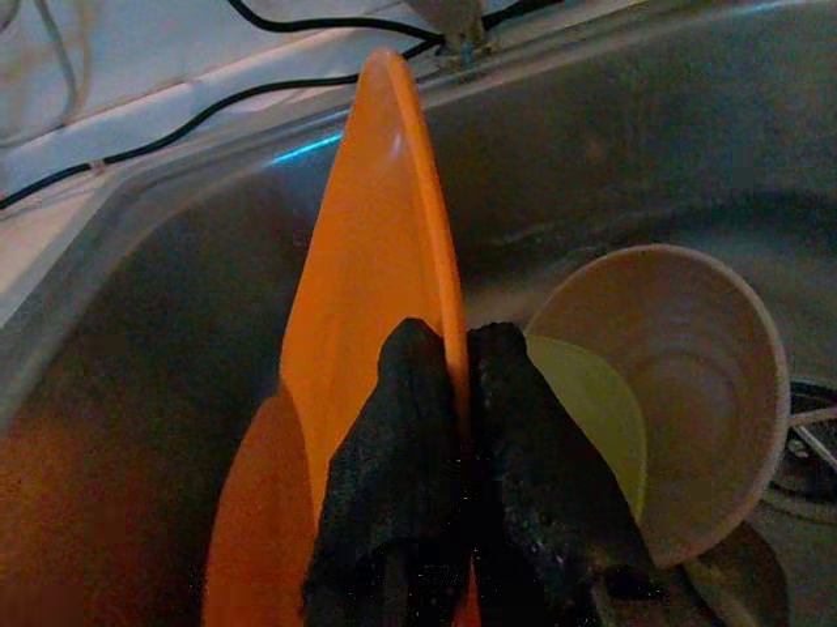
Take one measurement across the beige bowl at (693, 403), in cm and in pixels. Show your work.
Actual size: about 14.7 cm
Edge pixels: (610, 254), (751, 508)
Apparent size = sqrt((751 - 610)^2 + (508 - 254)^2) = 291 px
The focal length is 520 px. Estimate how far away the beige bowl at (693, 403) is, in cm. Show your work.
Distance from the camera = focal length * actual size / apparent size = 520 * 14.7 / 291 = 26.3 cm
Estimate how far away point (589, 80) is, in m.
0.320
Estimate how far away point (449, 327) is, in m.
0.083
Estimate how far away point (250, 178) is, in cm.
34.0
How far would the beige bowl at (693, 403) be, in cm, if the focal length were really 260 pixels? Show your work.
Distance from the camera = focal length * actual size / apparent size = 260 * 14.7 / 291 = 13.1 cm
